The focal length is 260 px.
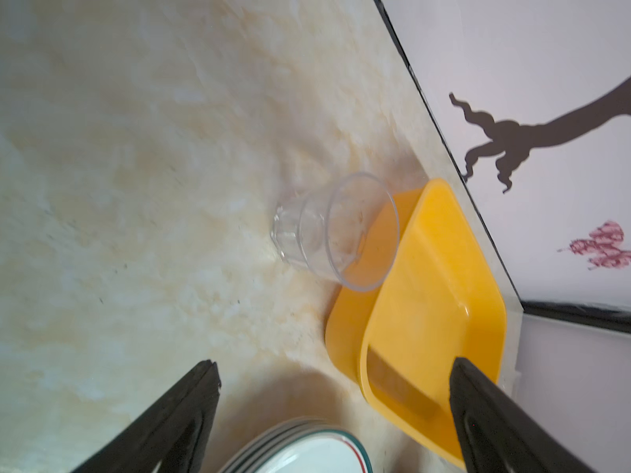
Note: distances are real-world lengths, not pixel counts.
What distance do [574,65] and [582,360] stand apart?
0.752 m

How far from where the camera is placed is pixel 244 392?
23.5 cm

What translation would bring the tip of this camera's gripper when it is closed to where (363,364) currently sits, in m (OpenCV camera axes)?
(0.037, 0.053, 0.129)

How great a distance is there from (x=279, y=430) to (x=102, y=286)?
16.7 cm

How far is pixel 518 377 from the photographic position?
763 millimetres

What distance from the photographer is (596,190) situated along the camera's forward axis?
0.457m

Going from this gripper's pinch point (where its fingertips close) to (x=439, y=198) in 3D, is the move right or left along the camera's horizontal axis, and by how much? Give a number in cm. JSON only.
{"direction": "right", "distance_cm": 15.6}

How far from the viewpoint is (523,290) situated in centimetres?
78.9

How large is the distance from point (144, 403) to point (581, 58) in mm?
588

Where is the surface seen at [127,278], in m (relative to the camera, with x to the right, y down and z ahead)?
(-0.124, 0.025, 0.184)

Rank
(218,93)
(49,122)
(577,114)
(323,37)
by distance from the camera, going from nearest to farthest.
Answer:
(49,122) → (218,93) → (323,37) → (577,114)

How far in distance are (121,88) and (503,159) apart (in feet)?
1.916

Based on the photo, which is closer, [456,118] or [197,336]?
[197,336]

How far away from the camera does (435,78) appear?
0.425 metres

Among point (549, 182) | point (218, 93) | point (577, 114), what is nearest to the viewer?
point (218, 93)

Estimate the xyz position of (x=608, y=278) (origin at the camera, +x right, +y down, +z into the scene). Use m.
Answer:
(0.714, 0.096, 0.606)

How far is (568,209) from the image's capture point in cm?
51.4

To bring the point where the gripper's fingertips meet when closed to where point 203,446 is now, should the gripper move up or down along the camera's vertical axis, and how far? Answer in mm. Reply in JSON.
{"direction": "down", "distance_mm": 18}

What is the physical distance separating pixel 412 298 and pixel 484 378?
33.3cm

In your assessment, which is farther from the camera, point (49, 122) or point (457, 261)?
point (457, 261)

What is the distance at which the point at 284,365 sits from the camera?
0.854 ft

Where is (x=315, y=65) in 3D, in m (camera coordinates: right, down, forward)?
(0.001, -0.175, 0.282)

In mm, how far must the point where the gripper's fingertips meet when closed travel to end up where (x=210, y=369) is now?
40

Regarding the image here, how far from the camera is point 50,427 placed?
6.47 inches

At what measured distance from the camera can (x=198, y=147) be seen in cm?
20.9

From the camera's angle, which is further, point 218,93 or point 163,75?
point 218,93

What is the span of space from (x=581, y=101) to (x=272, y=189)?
46.9 centimetres
